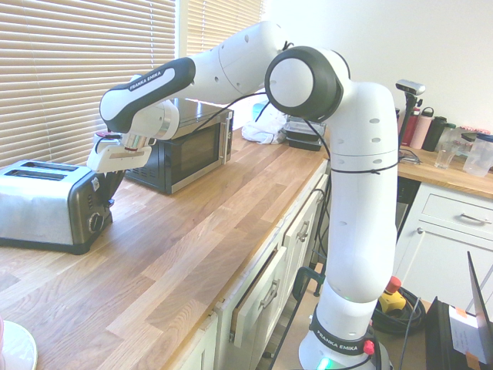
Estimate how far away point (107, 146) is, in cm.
72.8
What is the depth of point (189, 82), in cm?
56.0
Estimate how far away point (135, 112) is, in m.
0.62
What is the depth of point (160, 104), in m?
0.70
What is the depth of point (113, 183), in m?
0.83
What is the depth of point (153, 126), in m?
0.69
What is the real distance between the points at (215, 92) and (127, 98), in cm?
18.4
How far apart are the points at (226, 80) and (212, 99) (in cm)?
5.7
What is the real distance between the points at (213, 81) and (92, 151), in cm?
37.0
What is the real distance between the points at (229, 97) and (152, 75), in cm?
15.2
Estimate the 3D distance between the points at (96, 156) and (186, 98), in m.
0.29
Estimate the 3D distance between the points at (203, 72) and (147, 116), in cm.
18.3
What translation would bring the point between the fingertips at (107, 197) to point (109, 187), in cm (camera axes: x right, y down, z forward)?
1.8, -2.8, -2.5
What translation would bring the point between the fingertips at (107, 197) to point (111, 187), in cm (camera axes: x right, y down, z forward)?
2.2, -2.8, -2.5
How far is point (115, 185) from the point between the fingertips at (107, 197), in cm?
4.6
